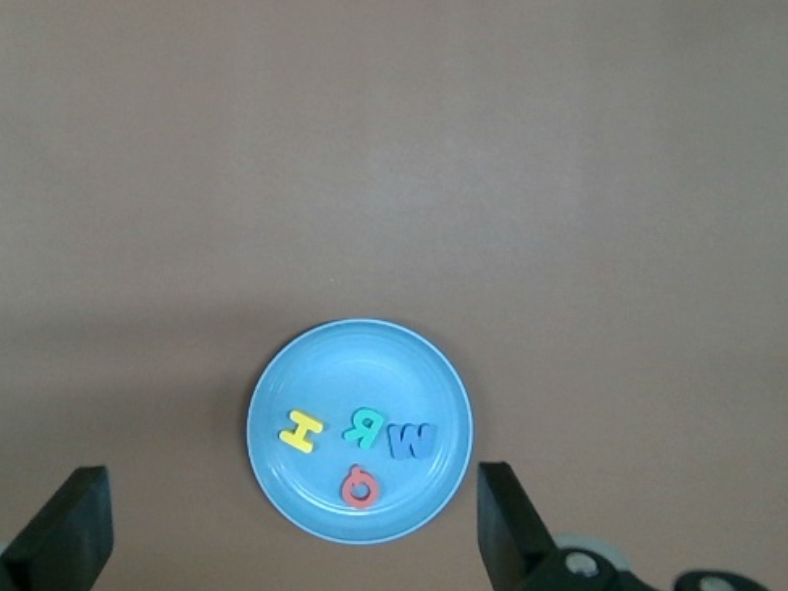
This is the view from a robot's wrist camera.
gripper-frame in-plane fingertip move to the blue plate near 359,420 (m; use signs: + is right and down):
+0.035, +0.143
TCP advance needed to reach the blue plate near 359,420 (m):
0.382
